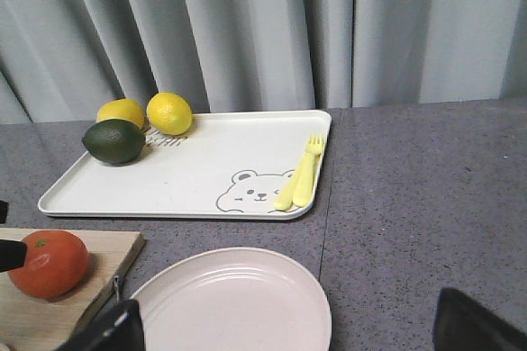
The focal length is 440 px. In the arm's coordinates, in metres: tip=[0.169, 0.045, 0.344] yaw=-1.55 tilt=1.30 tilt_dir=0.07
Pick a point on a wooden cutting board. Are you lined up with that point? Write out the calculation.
Wooden cutting board: pixel (34, 324)
Spot straight below the gripper: below the image
Gap right in the image ~ -0.286 m
Gap up in the image ~ 0.202 m
Image right, in the arm's axes = (cos(yaw), sin(yaw)) = (cos(-1.55), sin(-1.55)) = (0.021, -1.000)
Image up, in the arm's axes = (-sin(yaw), cos(yaw)) = (1.000, 0.021)
Move = gap right * image right + gap up * image up = -0.286 * (0.021, -1.000) + 0.202 * (1.000, 0.021) = (0.196, 0.290) m
Target = tip + move = (0.169, 0.045) + (0.196, 0.290) = (0.365, 0.335) m
Length of the move = sqrt(0.196**2 + 0.290**2) = 0.350 m
Lined up (within 0.02 m)? 0.350 >= 0.02, so no
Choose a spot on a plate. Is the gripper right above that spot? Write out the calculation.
Plate: pixel (237, 317)
Spot straight below the gripper: below the image
Gap right in the image ~ -0.092 m
Gap up in the image ~ 0.198 m
Image right, in the arm's axes = (cos(yaw), sin(yaw)) = (cos(-1.55), sin(-1.55)) = (0.021, -1.000)
Image up, in the arm's axes = (-sin(yaw), cos(yaw)) = (1.000, 0.021)
Move = gap right * image right + gap up * image up = -0.092 * (0.021, -1.000) + 0.198 * (1.000, 0.021) = (0.196, 0.096) m
Target = tip + move = (0.169, 0.045) + (0.196, 0.096) = (0.365, 0.141) m
Length of the move = sqrt(0.196**2 + 0.096**2) = 0.218 m
Lined up (within 0.02 m)? 0.218 >= 0.02, so no
